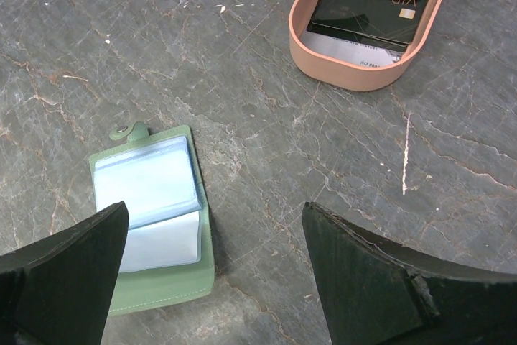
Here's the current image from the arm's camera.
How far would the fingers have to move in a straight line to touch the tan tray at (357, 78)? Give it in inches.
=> 6.7
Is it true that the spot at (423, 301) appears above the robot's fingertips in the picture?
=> no
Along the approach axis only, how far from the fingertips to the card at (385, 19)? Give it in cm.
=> 18.9
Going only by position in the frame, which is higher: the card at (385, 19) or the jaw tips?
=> the card at (385, 19)
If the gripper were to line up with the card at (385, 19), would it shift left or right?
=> right
